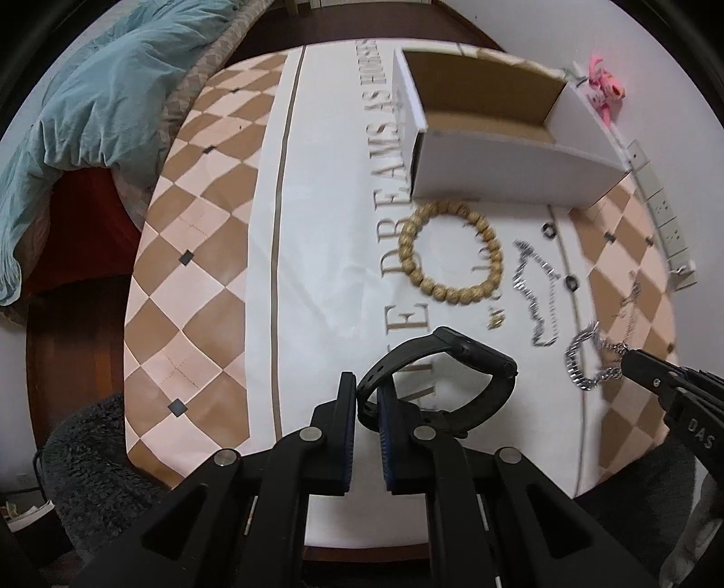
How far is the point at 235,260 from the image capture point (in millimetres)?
210

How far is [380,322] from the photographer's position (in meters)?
0.196

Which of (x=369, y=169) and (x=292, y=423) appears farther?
(x=369, y=169)

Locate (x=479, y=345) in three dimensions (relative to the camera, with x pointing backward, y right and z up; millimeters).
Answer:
(-128, 57, -19)

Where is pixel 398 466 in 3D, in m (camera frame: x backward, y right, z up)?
(-0.070, 0.010, -0.045)

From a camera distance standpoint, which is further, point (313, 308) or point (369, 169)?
point (369, 169)

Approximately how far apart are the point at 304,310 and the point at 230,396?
8.8 cm

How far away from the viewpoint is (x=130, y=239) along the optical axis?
1.230ft

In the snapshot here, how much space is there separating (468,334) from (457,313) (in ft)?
0.058

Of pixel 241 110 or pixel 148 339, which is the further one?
pixel 241 110

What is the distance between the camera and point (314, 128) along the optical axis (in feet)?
0.778

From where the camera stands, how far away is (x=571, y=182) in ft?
0.577

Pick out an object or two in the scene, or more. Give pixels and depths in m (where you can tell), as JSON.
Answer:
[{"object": "open white cardboard box", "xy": [493, 136], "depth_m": 0.145}, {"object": "black rubber-strapped wristwatch", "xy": [453, 371], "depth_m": 0.185}, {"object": "tan wooden bead bracelet", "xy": [450, 253]}, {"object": "desk", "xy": [195, 253], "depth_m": 0.214}, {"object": "thinner silver chain bracelet", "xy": [539, 294]}]

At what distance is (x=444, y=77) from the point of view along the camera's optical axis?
0.188 m

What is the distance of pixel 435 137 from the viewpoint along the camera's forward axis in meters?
0.148

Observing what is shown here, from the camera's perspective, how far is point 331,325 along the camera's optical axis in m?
0.196

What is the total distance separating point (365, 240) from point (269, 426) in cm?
15.7

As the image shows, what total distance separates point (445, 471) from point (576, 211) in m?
0.283
